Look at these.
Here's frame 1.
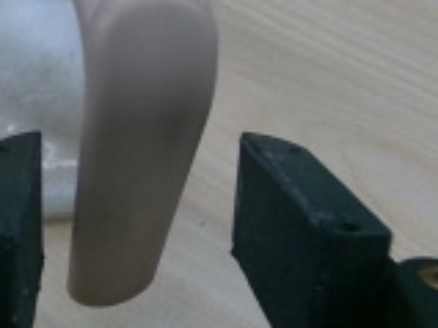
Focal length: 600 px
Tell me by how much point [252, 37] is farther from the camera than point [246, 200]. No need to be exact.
approximately 117 mm

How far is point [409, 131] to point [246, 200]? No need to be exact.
approximately 122 mm

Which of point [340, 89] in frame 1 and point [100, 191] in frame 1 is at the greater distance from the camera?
point [340, 89] in frame 1

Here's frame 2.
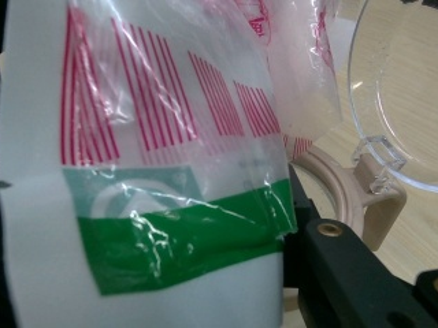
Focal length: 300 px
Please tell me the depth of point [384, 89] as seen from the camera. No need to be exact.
approximately 313 mm

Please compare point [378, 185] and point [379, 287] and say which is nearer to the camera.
point [379, 287]

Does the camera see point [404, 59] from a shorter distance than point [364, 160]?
no

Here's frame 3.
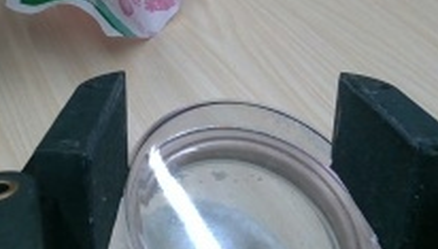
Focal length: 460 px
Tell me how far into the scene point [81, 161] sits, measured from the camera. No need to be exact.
approximately 70 mm

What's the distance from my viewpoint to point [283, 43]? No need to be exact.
approximately 356 mm

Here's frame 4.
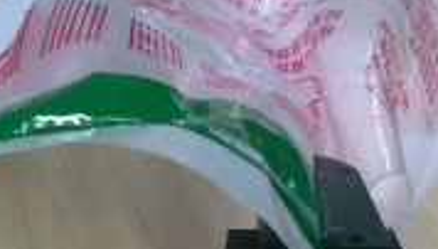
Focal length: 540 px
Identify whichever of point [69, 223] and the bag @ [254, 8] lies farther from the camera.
point [69, 223]

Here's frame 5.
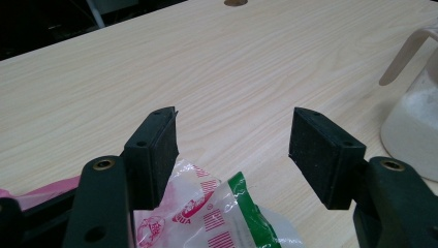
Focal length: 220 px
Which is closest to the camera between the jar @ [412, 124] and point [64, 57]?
the jar @ [412, 124]

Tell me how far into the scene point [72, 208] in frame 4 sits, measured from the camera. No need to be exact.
approximately 280 mm

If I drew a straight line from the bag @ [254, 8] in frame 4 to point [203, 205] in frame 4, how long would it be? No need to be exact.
approximately 166 mm

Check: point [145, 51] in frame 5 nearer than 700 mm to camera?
yes

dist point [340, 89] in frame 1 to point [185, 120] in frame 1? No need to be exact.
approximately 134 mm

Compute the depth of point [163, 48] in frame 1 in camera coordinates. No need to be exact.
approximately 78 mm

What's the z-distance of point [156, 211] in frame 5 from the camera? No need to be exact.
approximately 139 mm

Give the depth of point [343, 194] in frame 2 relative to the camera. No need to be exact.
approximately 119 mm

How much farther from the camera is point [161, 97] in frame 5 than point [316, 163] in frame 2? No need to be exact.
152 mm

